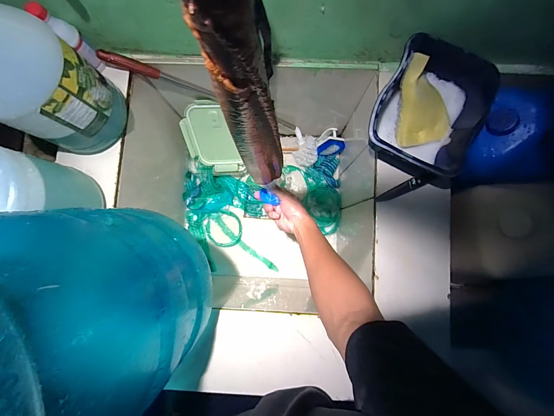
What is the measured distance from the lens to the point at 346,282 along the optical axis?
41.4 cm

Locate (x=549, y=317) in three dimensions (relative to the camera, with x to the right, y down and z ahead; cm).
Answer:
(61.8, 24.9, 60.6)

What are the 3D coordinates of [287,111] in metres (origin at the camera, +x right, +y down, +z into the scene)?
(0.031, -0.296, 0.817)

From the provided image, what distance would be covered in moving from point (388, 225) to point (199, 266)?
1.459 feet

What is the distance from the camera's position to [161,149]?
0.808 m

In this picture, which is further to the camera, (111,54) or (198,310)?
(111,54)

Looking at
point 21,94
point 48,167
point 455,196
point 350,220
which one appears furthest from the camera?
point 350,220

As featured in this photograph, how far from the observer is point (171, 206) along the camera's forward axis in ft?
2.812

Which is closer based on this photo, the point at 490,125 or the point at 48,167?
the point at 48,167

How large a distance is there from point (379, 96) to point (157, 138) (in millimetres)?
643

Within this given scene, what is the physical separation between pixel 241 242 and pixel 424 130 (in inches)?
23.23

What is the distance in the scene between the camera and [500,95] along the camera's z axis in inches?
17.56

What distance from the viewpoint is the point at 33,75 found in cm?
33.3

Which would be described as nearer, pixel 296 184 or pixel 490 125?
pixel 490 125

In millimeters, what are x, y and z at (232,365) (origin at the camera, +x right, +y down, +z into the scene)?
(-78, 276, 468)

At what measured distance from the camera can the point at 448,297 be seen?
1.557 ft

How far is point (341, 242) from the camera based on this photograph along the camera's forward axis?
827mm

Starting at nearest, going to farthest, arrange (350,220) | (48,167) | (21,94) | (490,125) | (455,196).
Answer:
(21,94), (48,167), (490,125), (455,196), (350,220)

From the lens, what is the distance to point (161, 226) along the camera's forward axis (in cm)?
38.7

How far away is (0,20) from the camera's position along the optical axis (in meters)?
0.304

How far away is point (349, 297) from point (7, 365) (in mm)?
361

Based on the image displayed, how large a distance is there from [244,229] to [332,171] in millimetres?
335

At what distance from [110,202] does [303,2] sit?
477mm
